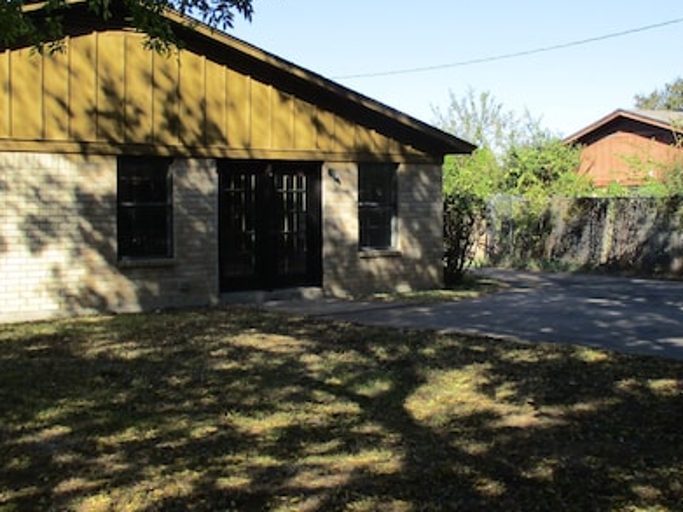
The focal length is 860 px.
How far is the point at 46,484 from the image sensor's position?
5300 mm

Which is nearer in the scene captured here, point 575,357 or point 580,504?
point 580,504

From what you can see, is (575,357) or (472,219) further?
(472,219)

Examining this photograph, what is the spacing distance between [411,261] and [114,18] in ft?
23.9

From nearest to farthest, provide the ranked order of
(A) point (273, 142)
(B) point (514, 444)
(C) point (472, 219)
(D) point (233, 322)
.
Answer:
1. (B) point (514, 444)
2. (D) point (233, 322)
3. (A) point (273, 142)
4. (C) point (472, 219)

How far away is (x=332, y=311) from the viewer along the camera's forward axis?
14.0 meters

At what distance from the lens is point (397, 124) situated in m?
16.8

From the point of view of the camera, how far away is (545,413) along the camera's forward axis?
6834mm

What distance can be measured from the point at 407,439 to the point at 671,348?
203 inches

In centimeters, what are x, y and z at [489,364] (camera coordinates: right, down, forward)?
(157, 114, 900)

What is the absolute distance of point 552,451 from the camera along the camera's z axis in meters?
5.75

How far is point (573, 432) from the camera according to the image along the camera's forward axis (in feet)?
20.4

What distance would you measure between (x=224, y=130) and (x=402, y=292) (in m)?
4.87

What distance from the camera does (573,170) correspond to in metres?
30.2

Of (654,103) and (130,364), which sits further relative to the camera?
(654,103)

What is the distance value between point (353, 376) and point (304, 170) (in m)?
8.12

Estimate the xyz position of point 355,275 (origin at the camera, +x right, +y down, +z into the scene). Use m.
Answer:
(0.28, 0.37, 16.56)

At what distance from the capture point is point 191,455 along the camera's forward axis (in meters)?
5.86

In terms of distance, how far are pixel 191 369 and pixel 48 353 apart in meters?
2.10

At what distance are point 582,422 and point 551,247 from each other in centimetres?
1993

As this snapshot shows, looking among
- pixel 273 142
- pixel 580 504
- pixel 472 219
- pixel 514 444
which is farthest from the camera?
pixel 472 219

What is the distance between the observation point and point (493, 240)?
91.1 feet

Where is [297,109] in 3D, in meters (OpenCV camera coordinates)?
(-0.79, -2.68, 15.62)
